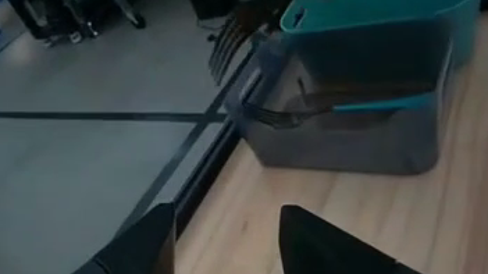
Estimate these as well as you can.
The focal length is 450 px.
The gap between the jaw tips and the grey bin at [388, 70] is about 42.4 cm.
